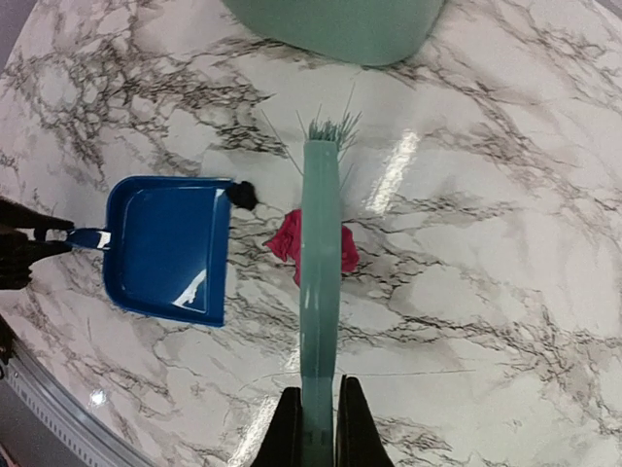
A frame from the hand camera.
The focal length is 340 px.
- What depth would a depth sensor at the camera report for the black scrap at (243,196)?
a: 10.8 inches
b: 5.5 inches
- a: 10.8 inches
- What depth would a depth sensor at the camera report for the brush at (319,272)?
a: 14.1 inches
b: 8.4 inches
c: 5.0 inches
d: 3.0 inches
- d: 3.0 inches
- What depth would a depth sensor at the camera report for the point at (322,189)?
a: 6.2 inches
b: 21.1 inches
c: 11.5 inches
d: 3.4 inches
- d: 3.4 inches
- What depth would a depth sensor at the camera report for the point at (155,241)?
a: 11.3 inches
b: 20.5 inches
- a: 11.3 inches
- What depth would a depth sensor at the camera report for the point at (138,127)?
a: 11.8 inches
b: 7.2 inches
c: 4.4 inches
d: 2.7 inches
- a: 11.8 inches
